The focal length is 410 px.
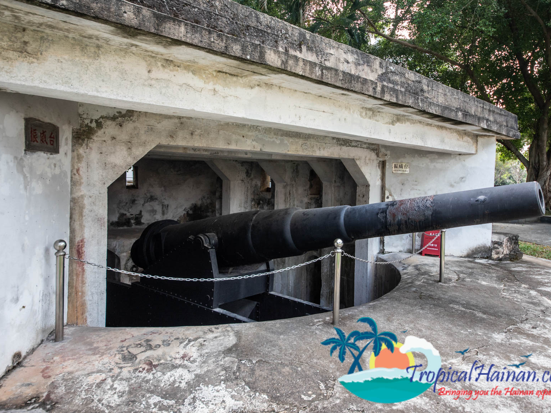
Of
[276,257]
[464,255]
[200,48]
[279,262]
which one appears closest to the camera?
[200,48]

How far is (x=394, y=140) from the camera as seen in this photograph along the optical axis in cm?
487

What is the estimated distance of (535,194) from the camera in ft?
8.37

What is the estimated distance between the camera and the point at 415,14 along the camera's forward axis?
1082 cm

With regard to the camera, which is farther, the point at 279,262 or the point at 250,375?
the point at 279,262

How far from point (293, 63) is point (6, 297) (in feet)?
8.19

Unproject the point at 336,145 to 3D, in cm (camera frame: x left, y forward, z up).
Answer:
(-92, 611, 91)

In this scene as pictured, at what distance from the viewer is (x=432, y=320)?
3556 millimetres

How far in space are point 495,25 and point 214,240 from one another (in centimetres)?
1110

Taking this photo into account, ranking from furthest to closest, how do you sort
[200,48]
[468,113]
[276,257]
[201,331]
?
[468,113], [276,257], [201,331], [200,48]

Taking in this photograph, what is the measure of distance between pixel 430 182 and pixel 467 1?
527 centimetres

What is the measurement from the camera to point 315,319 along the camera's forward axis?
3462 mm

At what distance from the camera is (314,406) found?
215 cm

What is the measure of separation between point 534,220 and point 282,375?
1588 centimetres

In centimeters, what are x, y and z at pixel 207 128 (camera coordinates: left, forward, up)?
(75, 446, 86)

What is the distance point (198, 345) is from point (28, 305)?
1.15 m

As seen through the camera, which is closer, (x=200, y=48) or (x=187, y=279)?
(x=200, y=48)

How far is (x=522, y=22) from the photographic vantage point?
11.0m

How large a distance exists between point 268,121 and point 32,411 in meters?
2.54

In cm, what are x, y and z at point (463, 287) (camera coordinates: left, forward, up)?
(-222, 479, -95)

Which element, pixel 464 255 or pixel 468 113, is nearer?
pixel 468 113

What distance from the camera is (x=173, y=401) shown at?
2.15 metres

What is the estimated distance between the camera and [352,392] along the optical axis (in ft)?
7.58
